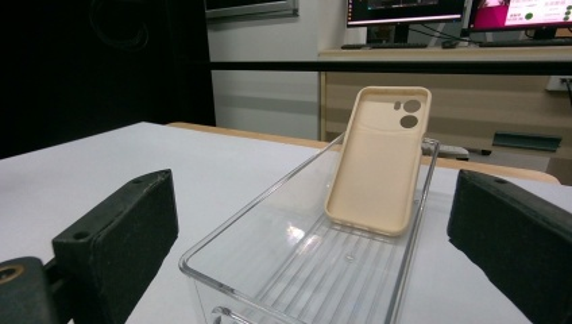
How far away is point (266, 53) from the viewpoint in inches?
63.04

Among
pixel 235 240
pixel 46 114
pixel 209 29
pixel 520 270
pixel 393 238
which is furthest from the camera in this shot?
pixel 209 29

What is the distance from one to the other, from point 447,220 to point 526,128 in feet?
4.050

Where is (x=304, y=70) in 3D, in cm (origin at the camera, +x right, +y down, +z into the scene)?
(8.2, -38.6, 123.2)

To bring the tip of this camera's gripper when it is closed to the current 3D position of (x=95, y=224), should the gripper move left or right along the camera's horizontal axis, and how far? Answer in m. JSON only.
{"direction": "left", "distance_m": 0.047}

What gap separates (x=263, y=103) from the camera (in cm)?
175.3

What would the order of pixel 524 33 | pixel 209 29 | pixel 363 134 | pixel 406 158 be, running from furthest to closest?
pixel 209 29 → pixel 524 33 → pixel 363 134 → pixel 406 158

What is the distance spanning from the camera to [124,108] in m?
1.516

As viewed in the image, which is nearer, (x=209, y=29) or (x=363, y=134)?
(x=363, y=134)

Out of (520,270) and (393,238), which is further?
(393,238)

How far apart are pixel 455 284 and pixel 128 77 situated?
1671mm

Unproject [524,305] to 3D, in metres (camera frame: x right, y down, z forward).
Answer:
(0.056, 0.033, 0.068)

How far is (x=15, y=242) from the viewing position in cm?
27.6

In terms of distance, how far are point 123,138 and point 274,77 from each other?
118.1 cm

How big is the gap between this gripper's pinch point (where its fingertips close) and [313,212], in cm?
17.9

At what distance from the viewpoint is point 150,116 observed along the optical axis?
63.61 inches

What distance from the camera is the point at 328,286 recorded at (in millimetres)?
214

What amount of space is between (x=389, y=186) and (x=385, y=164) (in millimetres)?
26

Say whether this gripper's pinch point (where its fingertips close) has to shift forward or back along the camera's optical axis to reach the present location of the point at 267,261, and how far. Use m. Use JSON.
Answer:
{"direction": "forward", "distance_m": 0.107}

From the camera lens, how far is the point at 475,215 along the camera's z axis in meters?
0.079

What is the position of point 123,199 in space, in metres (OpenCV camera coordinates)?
(-0.037, 0.008, 0.068)

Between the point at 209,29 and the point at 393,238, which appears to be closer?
the point at 393,238

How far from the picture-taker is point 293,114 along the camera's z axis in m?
1.678

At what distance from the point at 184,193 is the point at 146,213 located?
0.308 metres

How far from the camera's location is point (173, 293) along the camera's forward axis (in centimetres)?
21.2

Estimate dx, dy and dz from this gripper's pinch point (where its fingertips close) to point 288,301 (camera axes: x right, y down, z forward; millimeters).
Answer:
(-7, 89, 91)

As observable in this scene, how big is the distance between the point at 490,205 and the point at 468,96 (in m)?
1.419
